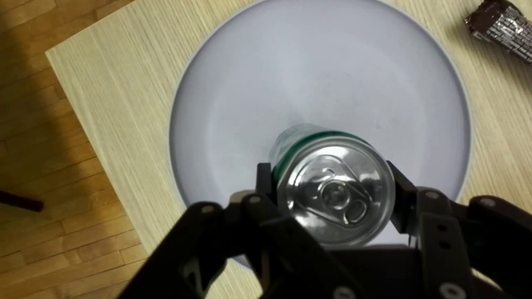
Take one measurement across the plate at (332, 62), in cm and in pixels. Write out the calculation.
Real span ≈ 25.5 cm
Edge pixels: (174, 104), (464, 97)
Span in pixels = √((464 − 174)² + (104 − 97)²) = 290 px
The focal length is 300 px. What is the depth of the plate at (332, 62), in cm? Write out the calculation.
Depth = focal length × real span ÷ span in pixels = 300 × 25.5 ÷ 290 = 26.4 cm
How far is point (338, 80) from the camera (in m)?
0.273
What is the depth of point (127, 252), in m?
1.265
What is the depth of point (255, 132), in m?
0.287
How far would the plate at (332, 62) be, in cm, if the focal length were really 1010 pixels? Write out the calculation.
Depth = focal length × real span ÷ span in pixels = 1010 × 25.5 ÷ 290 = 88.8 cm
